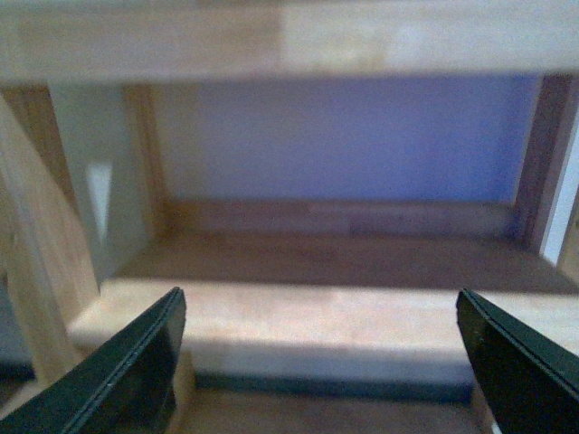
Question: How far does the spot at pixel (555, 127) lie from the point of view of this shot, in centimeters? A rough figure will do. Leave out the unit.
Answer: 48

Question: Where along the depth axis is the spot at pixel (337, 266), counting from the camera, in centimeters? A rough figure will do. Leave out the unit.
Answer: 53

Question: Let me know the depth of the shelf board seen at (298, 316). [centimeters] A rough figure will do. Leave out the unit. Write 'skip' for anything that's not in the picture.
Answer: 42

